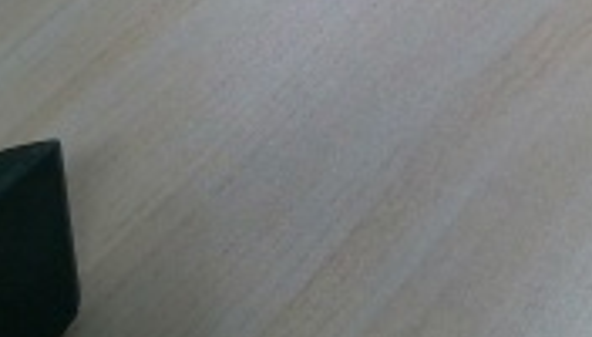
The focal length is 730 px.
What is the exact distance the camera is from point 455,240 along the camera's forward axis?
3.93 inches

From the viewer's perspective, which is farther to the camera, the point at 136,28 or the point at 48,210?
the point at 136,28

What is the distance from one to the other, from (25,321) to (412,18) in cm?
7.0

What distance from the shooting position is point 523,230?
9.9 cm

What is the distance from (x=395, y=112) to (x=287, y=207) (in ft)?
0.070

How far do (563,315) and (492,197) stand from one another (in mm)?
18

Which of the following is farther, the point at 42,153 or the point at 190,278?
the point at 190,278

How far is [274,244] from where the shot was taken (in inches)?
4.01

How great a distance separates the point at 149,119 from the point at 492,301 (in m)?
0.056

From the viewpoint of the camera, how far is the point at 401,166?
0.105 metres

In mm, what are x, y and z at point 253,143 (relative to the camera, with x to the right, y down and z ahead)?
(-6, -4, 108)

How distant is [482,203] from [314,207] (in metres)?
0.024

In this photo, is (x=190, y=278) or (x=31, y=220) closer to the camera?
(x=31, y=220)

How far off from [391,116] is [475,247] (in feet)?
0.075

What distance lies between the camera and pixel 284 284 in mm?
100

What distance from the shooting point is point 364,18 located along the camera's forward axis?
0.377 ft

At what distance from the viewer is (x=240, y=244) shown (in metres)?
0.102

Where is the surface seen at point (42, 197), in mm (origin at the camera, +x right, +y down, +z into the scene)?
(-27, 3, 81)

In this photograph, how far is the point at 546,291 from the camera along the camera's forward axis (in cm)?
9.6

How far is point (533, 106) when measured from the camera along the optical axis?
0.349 feet

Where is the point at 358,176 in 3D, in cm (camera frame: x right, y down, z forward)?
(0.9, 0.1, 10.5)
